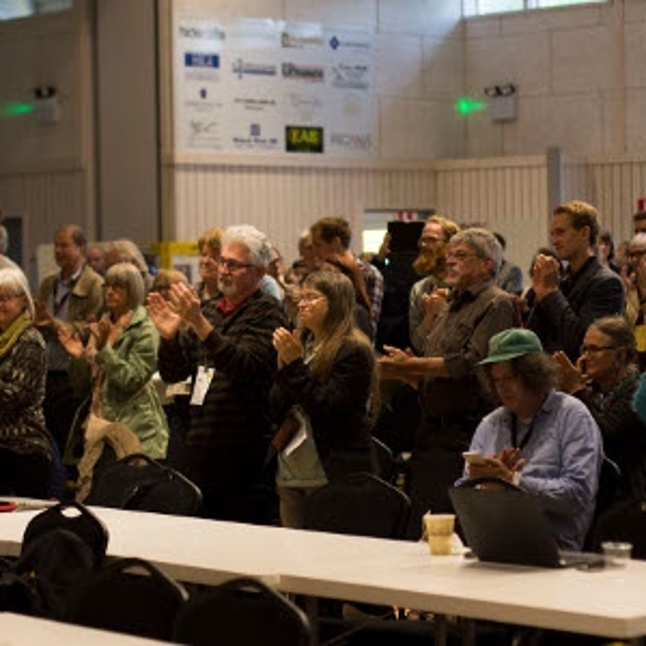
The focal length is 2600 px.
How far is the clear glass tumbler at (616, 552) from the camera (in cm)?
732.5
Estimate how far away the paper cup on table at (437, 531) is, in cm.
774.4
